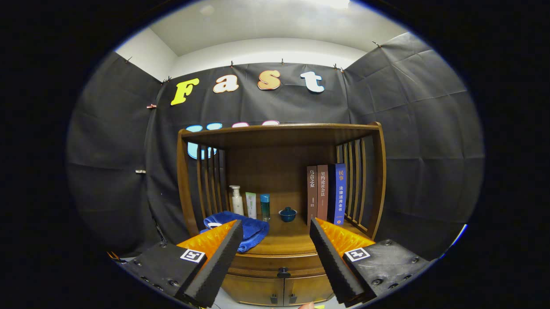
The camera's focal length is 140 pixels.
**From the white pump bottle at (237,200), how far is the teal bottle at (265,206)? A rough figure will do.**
12 cm

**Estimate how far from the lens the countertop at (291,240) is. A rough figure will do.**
38 cm

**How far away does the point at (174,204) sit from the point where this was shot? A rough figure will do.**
96 cm

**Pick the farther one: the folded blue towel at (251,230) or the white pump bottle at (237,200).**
The white pump bottle

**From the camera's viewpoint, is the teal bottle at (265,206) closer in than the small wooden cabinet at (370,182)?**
Yes

